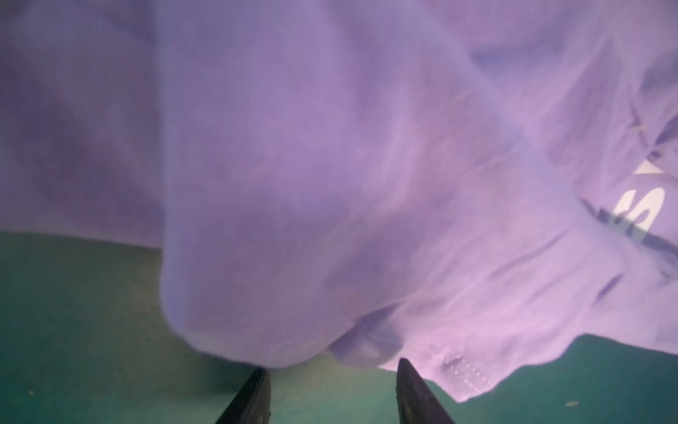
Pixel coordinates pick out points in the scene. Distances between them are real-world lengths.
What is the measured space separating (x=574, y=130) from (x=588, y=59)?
0.066ft

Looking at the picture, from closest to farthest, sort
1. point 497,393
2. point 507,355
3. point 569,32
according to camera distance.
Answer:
1. point 569,32
2. point 507,355
3. point 497,393

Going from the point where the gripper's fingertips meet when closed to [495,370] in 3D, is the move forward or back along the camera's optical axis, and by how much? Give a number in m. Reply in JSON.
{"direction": "forward", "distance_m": 0.022}

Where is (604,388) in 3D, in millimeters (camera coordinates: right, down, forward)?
(186, 103, 163)

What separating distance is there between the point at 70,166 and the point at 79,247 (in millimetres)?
22

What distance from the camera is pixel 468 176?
2.93 inches

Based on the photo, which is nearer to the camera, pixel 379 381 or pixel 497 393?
pixel 379 381

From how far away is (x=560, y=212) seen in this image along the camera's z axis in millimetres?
87

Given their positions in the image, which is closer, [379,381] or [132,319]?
[132,319]

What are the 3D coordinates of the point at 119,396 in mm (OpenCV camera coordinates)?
(-77, 56, 84)

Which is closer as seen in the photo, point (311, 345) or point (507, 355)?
point (311, 345)

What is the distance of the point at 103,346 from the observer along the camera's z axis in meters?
0.078

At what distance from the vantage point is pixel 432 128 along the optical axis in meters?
0.068

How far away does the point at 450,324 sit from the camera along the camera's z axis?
0.330 feet

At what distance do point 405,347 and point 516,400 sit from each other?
10.3 centimetres

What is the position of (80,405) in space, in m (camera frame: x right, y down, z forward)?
(-0.089, 0.058, 0.082)

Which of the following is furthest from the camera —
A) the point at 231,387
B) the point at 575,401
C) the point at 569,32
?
the point at 575,401

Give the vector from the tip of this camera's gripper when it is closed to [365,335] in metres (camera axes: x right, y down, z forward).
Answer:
(0.013, -0.011, 0.000)

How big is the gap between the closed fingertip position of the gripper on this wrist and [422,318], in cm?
3.9

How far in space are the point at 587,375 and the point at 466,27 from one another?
0.208m

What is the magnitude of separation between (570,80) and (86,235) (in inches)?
6.06

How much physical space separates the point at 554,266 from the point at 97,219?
0.156 m

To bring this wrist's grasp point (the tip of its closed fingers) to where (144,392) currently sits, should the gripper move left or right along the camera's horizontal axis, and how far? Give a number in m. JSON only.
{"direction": "left", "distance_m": 0.069}

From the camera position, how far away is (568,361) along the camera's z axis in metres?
0.142

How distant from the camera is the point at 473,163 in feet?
0.239

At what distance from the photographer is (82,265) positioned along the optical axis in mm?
70

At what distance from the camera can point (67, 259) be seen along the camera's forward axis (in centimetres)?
6.9
